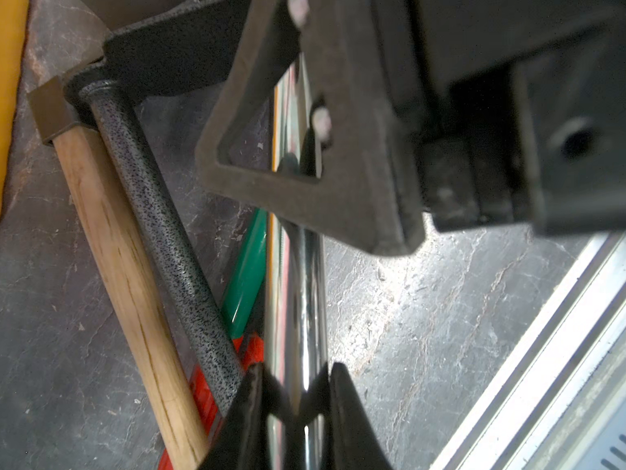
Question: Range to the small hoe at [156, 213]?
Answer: 157 mm.

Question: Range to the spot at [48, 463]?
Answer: 202 mm.

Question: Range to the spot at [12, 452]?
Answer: 200 mm.

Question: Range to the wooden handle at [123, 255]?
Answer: 162 mm.

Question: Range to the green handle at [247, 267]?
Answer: 178 mm.

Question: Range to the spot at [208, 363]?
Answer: 156 mm.

